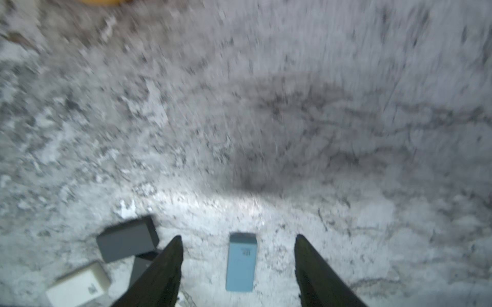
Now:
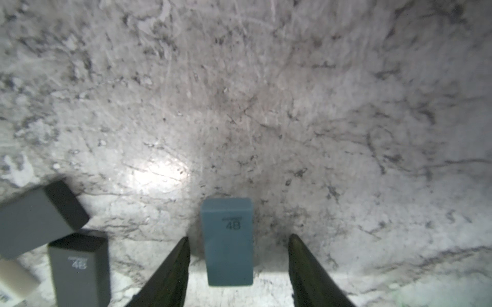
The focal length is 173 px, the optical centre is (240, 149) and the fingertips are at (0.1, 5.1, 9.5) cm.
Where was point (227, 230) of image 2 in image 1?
[242, 256]
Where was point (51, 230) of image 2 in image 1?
[141, 247]
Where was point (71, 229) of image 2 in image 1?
[153, 247]
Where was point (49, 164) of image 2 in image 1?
[145, 207]
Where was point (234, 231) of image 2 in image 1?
[246, 257]
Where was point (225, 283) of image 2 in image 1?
[235, 289]
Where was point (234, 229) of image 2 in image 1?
[246, 255]
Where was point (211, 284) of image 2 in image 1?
[226, 289]
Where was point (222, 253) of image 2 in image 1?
[237, 269]
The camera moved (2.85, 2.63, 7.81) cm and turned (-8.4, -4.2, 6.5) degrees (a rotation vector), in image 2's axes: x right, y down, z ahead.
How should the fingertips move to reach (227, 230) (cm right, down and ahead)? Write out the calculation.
Same point in image 1: (242, 256)
Lens distortion: small
Corrected for the turn = (242, 256) rotated by (8.4, 4.2, -6.5) degrees = (264, 223)
Shift in x = 264 − 227 = 37 px
Pixels from centre = 264 − 240 = 24 px
Depth = (focal length × move right − pixels from centre × move ahead) / shift = (173 × 2.85 − 24 × 7.81) / 37 = (493.05 − 187.44) / 37 = 305.61 / 37 = 8.3 cm
Right of the camera ≈ -0.6 cm
Down from the camera ≈ 3.6 cm
Offset = (right, down, depth) − fingertips = (-0.6, 3.6, 8.3) − (0.1, 5.1, 9.5) = (-0.7, -1.5, -1.2) cm
Would closing now pinch that exact spot? no
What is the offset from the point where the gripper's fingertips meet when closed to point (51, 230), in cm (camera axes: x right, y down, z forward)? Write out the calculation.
Same point in image 1: (141, 247)
Lens distortion: small
Corrected for the turn = (141, 247) rotated by (8.4, 4.2, -6.5) degrees = (172, 222)
Shift in x = 172 − 51 = 121 px
Pixels from centre = 172 − 240 = -68 px
Depth = (focal length × move right − pixels from centre × move ahead) / shift = (173 × 2.85 − (-68) × 7.81) / 121 = (493.05 − (-531.08)) / 121 = 1024.13 / 121 = 8.5 cm
Right of the camera ≈ -9.3 cm
Down from the camera ≈ 3.7 cm
Offset = (right, down, depth) − fingertips = (-9.3, 3.7, 8.5) − (0.1, 5.1, 9.5) = (-9.4, -1.4, -1.0) cm
Would closing now pinch that exact spot? no
